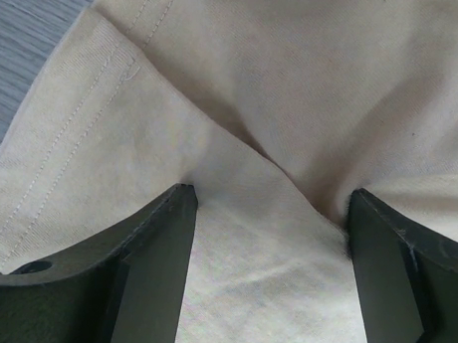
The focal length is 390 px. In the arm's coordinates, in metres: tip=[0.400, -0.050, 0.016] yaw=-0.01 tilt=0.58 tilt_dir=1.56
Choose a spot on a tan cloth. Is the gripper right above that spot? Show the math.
Tan cloth: pixel (281, 60)
Spot straight below the gripper: (269, 195)
Gap right in the picture ≈ 0.004 m
Gap up in the picture ≈ 0.050 m
Picture right, in the arm's axes = (cos(yaw), sin(yaw)) = (cos(-0.01), sin(-0.01)) = (1.000, -0.010)
Picture up, in the arm's axes = (-sin(yaw), cos(yaw)) = (0.010, 1.000)
Move = gap right × picture right + gap up × picture up = 0.004 × (1.000, -0.010) + 0.050 × (0.010, 1.000) = (0.005, 0.050) m
Goal = tip + move = (0.400, -0.050) + (0.005, 0.050) = (0.405, 0.000) m
Distance to move = √(0.005² + 0.050²) = 0.050 m
Lined up (within 0.02 m)? 0.050 ≥ 0.02, so no
